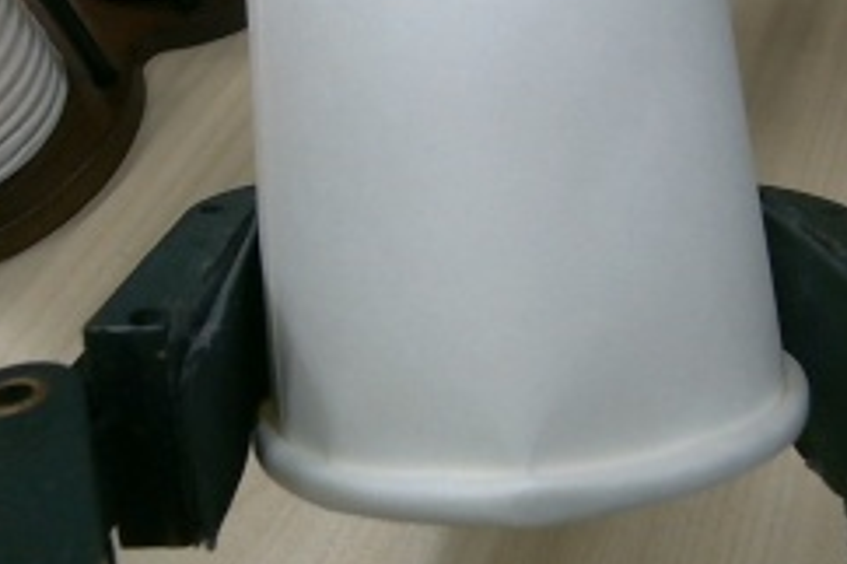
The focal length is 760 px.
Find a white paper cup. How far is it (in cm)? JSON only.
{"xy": [537, 373], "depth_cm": 6.5}
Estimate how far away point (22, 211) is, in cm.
20.7
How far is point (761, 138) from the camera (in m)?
0.211
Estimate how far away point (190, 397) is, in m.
0.066
